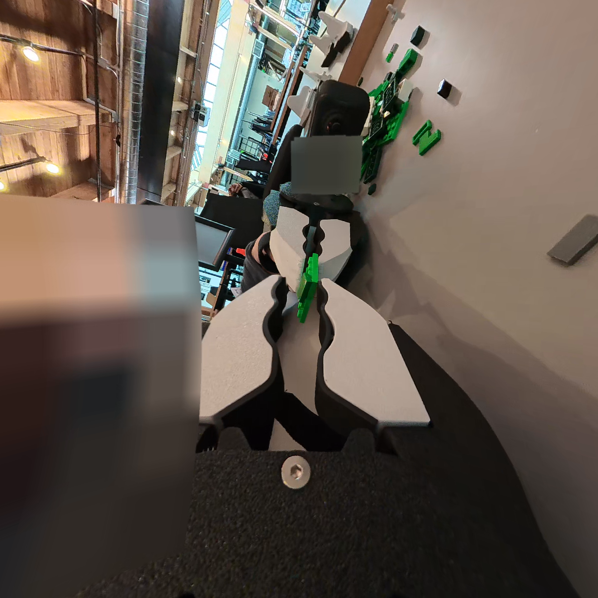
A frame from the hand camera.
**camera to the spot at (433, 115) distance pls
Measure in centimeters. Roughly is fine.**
19 cm

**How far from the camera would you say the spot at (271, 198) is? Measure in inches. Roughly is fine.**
9 in

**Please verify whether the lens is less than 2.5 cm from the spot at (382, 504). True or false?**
false

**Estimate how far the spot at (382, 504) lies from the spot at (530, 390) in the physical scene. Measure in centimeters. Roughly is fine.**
8 cm

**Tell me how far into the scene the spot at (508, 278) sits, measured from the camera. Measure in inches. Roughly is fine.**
4 in

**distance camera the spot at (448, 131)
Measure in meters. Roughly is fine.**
0.17 m

